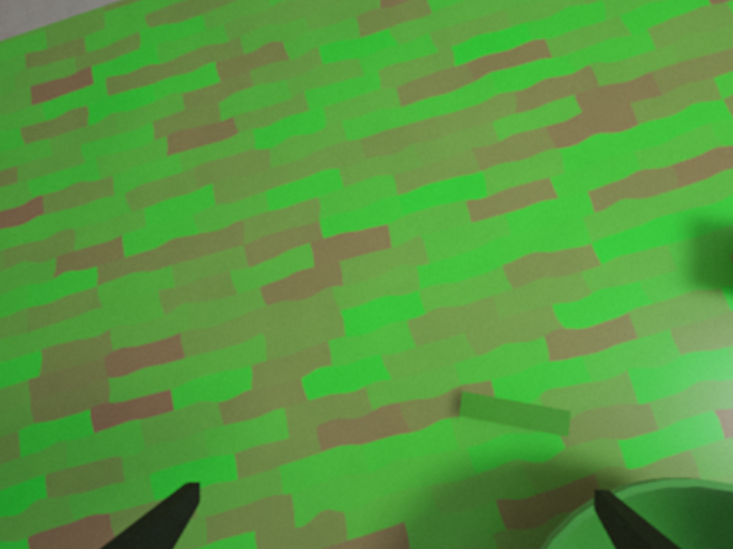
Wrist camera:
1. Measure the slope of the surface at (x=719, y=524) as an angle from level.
50 degrees
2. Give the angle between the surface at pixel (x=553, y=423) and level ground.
0 degrees
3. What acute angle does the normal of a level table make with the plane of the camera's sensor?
73 degrees
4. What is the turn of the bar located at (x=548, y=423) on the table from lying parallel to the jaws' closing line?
9 degrees
